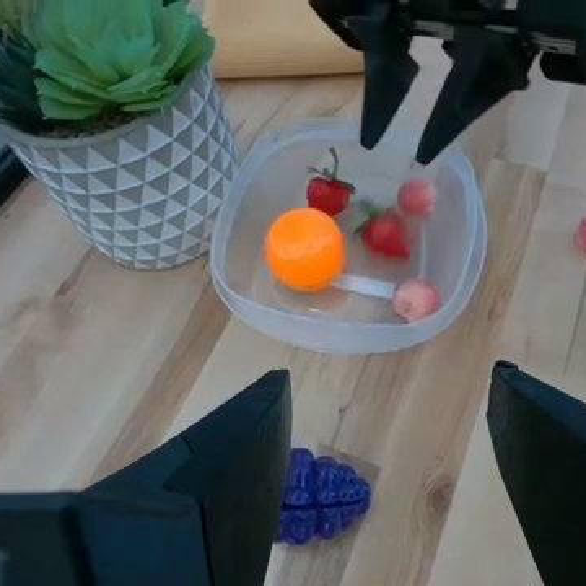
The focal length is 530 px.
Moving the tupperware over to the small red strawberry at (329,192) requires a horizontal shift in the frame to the left.
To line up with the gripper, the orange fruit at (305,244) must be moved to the right in this image.
